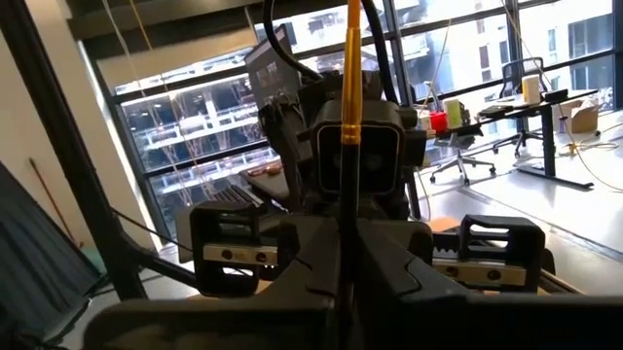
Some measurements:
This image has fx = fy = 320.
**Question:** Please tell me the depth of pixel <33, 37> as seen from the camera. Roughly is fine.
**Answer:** 20 in

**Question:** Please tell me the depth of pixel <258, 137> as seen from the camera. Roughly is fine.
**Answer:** 142 in

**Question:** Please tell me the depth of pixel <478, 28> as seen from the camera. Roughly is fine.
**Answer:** 145 in

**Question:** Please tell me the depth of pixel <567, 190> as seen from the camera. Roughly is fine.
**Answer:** 105 in

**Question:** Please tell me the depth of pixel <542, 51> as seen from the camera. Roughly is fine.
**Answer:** 154 in

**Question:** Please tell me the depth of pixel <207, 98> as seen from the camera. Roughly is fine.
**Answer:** 136 in

